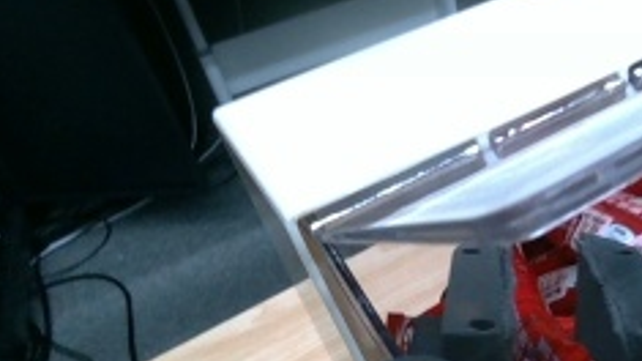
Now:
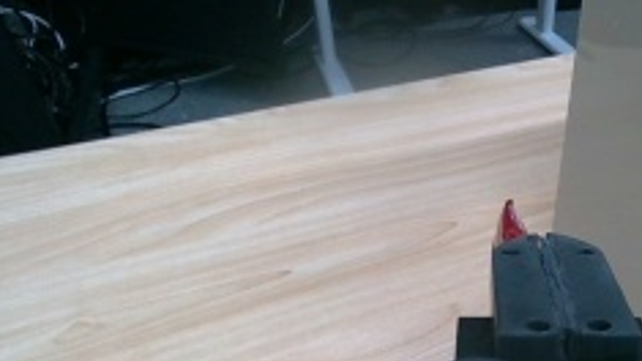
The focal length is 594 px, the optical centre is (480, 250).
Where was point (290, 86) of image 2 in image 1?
[220, 199]
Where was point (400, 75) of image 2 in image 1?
hidden
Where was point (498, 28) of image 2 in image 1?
hidden
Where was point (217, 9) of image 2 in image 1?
[126, 148]
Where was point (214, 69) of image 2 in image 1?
[141, 199]
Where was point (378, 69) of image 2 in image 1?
hidden
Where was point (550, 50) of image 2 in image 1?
hidden
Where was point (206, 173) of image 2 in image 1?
out of view
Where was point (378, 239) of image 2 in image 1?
out of view
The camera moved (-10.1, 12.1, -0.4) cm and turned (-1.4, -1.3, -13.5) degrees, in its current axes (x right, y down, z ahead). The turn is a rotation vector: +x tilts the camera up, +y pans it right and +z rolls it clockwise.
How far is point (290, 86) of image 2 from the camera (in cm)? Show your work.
Same point in image 1: (220, 199)
Lens distortion: small
Without the rotation = (220, 199) rotated by (1.4, 1.3, 13.5) degrees = (255, 128)
Parallax in y = 128 − 86 = 42 px
Pixels from centre = 128 − 250 = -122 px
Depth = (focal length × move down − pixels from centre × move ahead) / parallax = (594 × 12.1 − (-122) × (-0.4)) / 42 = (7187.4 − 48.8) / 42 = 7138.6 / 42 = 170.0 cm
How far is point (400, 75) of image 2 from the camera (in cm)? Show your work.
Same point in image 1: hidden, so can't triangulate
Depth by eye ≈ 180.5 cm
